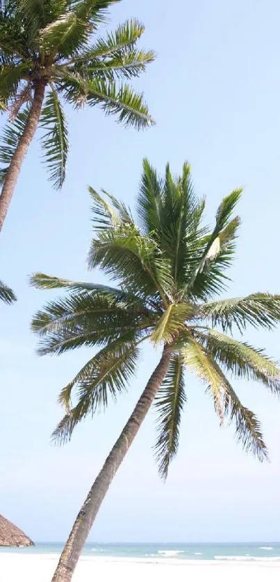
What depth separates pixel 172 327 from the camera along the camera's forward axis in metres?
11.0

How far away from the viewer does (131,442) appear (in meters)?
11.1

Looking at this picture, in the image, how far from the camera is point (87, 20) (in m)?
12.7

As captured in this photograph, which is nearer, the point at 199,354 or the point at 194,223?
the point at 199,354

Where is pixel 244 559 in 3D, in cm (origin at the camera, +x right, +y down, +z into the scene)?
(863, 2227, 5134)

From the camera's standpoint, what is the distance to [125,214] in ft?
44.3

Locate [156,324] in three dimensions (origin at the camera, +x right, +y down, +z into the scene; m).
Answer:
(0.30, 0.61, 11.02)

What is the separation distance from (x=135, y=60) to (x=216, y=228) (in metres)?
4.43

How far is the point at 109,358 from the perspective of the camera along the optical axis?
40.0 feet

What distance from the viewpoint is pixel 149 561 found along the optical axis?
4400cm

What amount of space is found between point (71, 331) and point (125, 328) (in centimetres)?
115

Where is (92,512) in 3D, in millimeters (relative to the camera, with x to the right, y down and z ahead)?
(-775, 3634, 10164)

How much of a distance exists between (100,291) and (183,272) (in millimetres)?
1804

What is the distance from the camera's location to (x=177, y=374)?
519 inches

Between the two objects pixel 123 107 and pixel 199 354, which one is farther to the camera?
pixel 123 107

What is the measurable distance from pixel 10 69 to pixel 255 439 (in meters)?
8.78

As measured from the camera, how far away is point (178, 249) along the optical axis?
13.0 m

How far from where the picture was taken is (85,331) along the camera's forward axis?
13.0 m

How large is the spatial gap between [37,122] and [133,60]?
2.84 m

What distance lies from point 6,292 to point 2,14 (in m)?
7.66
